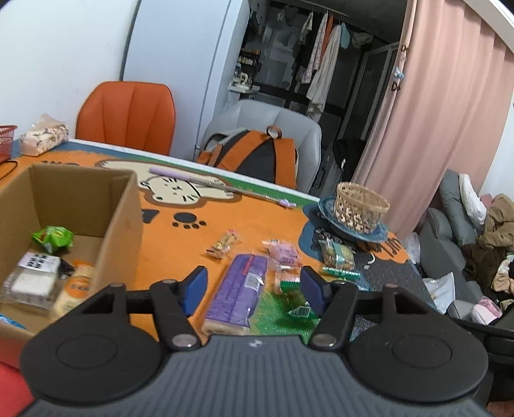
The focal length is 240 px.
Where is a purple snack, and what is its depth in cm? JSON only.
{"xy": [234, 302], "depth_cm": 21.8}
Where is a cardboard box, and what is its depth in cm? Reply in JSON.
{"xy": [95, 203], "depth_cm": 23.4}
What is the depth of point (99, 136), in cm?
86.5
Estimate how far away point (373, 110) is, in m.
2.150
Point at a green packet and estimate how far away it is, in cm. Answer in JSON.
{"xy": [54, 238], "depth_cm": 19.3}
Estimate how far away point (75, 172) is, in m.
0.209
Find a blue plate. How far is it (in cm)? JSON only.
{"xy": [379, 235], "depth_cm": 42.0}
